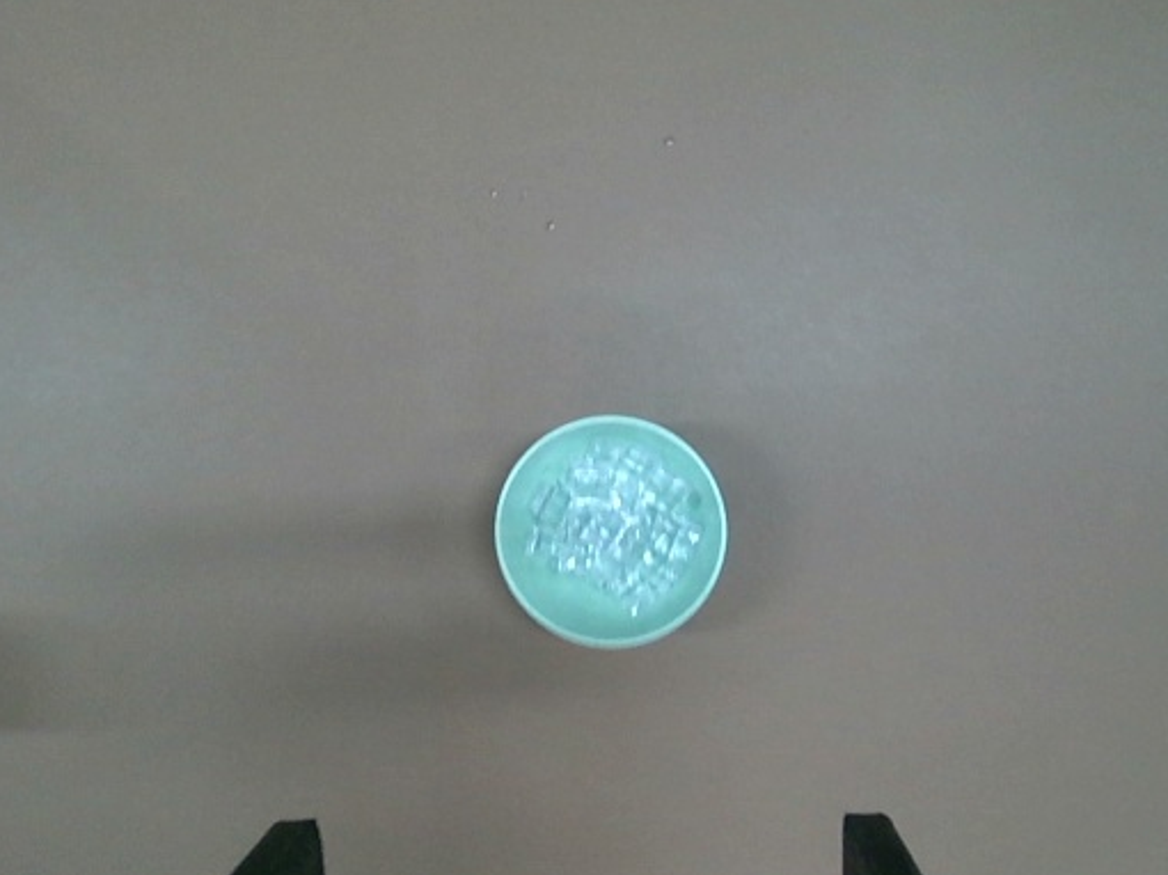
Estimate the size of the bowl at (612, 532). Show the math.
Actual size ≈ 13.8 cm
Edge pixels: (493, 531), (727, 531)
Apparent size = 727 − 493 = 234 px
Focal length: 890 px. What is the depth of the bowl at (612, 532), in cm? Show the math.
Depth = focal length × actual size ÷ apparent size = 890 × 13.8 ÷ 234 = 52.5 cm
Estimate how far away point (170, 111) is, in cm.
53.9
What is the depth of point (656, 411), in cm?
55.8
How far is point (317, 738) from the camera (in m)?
0.59
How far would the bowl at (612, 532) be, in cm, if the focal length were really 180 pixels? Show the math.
Depth = focal length × actual size ÷ apparent size = 180 × 13.8 ÷ 234 = 10.6 cm
